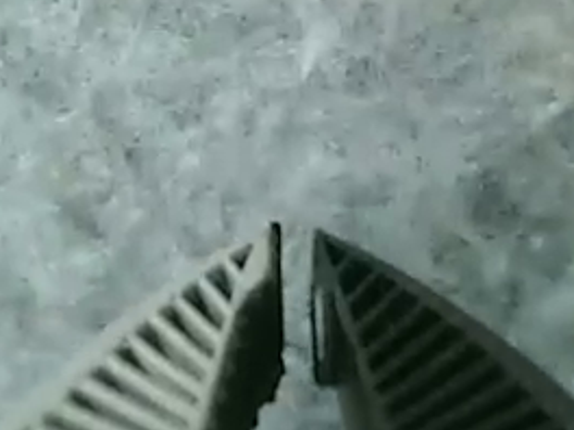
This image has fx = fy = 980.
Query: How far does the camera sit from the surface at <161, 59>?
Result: 16.2 cm
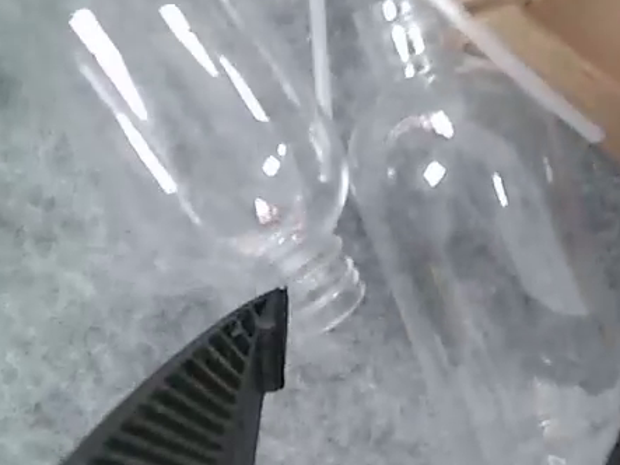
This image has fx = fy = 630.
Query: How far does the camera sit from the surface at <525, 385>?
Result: 15.6 cm
